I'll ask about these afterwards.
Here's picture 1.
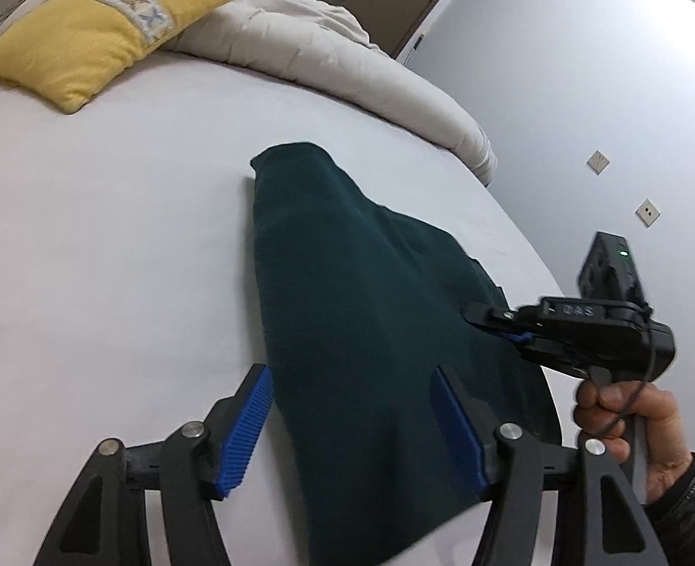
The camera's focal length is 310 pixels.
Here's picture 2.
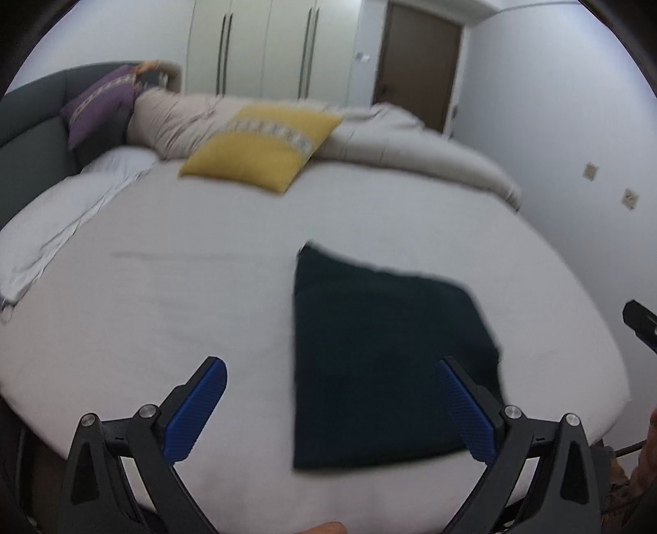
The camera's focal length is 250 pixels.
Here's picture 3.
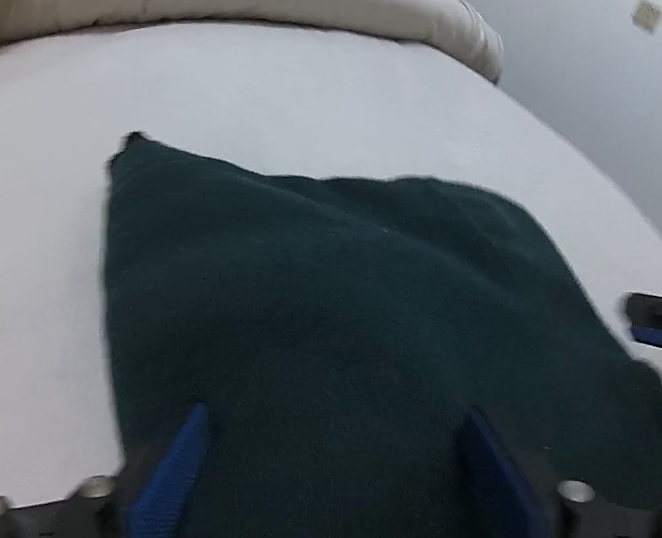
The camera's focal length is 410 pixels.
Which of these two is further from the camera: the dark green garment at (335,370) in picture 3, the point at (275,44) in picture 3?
point at (275,44) in picture 3
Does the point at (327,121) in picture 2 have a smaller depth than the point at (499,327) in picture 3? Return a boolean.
false
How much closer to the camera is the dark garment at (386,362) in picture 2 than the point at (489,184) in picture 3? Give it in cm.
8.5
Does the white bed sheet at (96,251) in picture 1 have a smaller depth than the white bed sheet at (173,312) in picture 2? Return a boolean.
true
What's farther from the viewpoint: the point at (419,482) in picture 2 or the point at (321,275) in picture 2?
point at (321,275) in picture 2
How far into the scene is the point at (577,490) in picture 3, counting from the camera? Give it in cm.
6.9
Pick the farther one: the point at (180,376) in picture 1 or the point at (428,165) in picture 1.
point at (428,165) in picture 1
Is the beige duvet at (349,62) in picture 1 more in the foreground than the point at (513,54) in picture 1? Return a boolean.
true
